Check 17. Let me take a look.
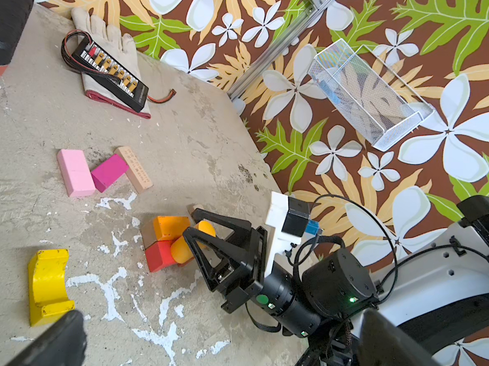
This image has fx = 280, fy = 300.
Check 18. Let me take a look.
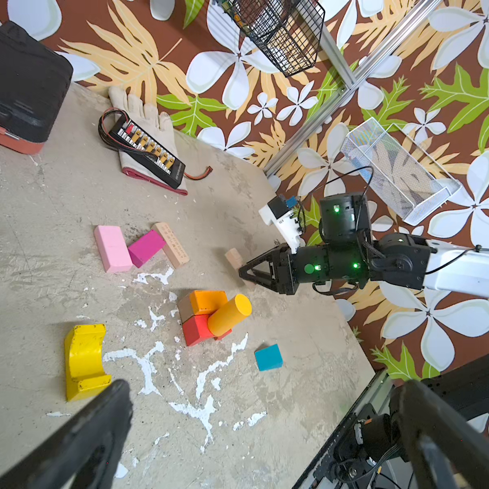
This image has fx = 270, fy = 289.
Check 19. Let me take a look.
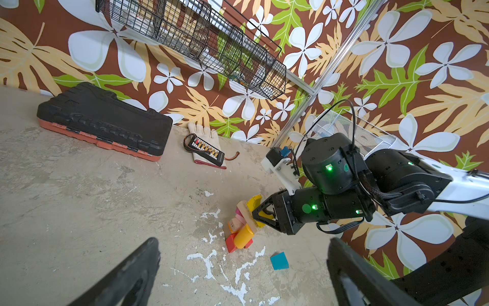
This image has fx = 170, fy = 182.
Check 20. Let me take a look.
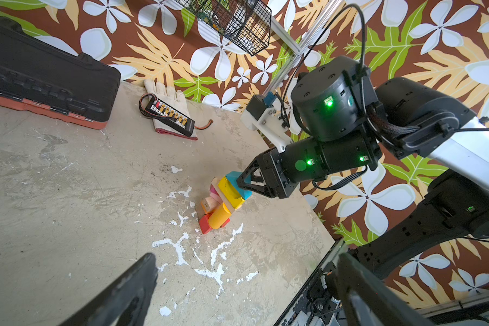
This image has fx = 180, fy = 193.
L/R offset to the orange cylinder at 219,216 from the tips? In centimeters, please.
Left 5.0 centimetres.
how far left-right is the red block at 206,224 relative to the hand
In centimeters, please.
Left 8.3 centimetres.
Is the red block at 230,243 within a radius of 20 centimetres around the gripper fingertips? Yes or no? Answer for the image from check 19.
No.
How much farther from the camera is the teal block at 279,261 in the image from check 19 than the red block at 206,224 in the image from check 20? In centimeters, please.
7.0 centimetres.
